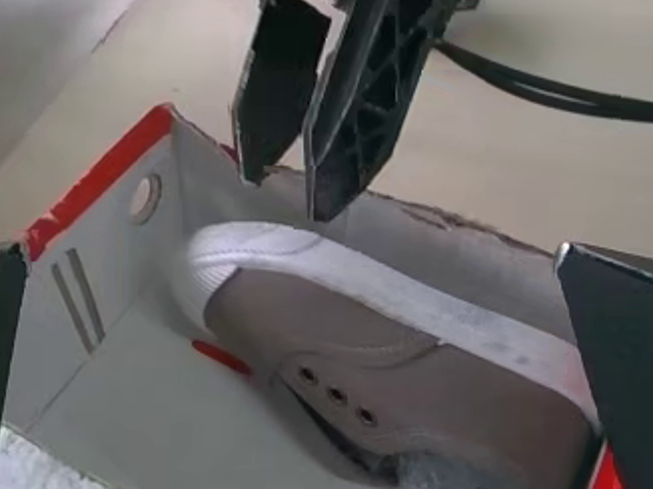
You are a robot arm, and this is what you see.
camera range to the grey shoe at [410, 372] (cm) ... 26.7
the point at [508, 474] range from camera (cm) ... 25.7
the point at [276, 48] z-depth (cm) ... 26.1
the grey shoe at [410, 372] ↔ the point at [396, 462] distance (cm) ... 4.1
